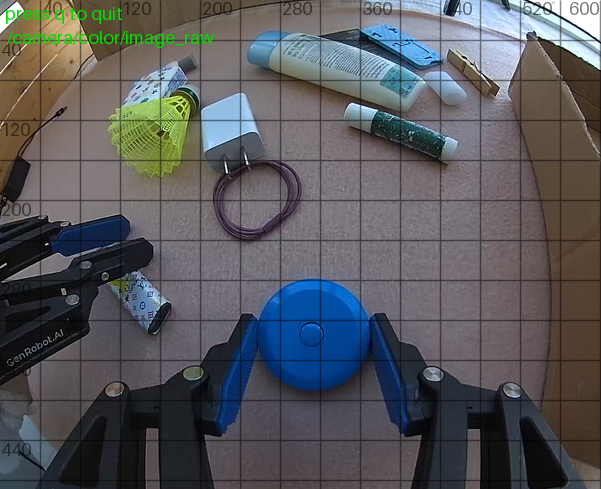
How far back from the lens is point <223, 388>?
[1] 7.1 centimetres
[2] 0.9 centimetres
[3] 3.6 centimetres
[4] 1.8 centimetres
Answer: 1
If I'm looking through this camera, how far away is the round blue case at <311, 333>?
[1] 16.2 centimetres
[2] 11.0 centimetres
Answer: 2
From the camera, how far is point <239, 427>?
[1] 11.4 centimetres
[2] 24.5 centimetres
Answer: 1
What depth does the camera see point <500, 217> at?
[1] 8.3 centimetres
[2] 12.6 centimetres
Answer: 2
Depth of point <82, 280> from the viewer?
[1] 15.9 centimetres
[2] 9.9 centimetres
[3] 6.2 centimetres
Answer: 2
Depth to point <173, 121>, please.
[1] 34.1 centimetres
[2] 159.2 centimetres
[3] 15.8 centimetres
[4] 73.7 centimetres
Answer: 3
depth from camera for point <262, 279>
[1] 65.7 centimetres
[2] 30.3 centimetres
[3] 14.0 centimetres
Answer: 3
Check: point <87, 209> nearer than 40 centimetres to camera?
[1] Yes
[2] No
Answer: 1
